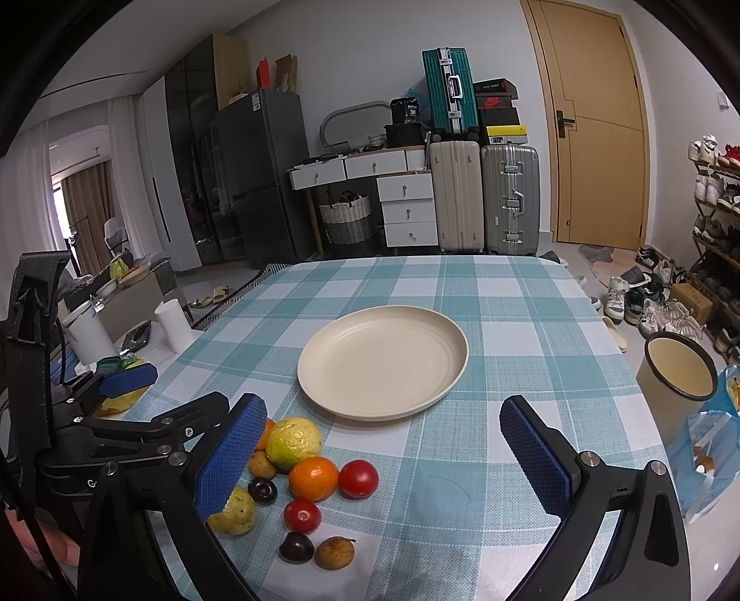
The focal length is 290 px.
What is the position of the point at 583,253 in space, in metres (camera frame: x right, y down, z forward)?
(1.693, -0.562, 1.912)

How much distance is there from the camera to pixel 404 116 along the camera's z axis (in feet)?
5.355

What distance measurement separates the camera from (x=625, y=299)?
105.2cm

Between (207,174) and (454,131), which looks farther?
(207,174)

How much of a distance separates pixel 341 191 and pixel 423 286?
186.6 centimetres

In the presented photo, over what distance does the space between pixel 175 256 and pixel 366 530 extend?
3.830 metres

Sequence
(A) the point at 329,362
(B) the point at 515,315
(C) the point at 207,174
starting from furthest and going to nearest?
1. (C) the point at 207,174
2. (B) the point at 515,315
3. (A) the point at 329,362

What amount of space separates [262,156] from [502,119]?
1.860 meters

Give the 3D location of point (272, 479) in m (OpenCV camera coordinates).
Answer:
(-0.112, 0.160, 0.237)

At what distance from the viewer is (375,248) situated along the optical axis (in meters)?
2.252

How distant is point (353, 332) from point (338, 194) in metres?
1.975

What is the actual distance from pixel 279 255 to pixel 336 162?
3.148 feet

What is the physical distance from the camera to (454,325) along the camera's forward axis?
0.378 meters

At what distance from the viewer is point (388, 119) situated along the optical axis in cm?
192.8

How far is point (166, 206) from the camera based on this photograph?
2465mm

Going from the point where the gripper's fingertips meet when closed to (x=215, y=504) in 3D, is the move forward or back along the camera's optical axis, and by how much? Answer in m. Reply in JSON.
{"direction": "back", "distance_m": 0.068}

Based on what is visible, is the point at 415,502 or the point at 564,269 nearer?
the point at 415,502

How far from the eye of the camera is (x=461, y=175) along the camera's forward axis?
169.2 centimetres

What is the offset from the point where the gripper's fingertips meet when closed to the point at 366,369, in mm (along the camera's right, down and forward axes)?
(-23, 28, 235)

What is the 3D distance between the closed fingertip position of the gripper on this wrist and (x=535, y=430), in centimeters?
7.0

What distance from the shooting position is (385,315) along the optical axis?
1.484 feet

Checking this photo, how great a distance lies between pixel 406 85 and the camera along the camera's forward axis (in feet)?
5.707

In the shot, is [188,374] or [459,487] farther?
[188,374]

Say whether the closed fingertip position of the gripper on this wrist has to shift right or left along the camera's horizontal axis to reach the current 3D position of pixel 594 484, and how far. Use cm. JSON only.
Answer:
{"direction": "right", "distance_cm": 5.8}

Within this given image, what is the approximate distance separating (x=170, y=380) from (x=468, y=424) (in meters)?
0.477

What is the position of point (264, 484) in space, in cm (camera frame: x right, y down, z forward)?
(-11.0, 15.2, 21.3)

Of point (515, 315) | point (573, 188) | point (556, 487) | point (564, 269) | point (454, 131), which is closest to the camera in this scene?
point (556, 487)
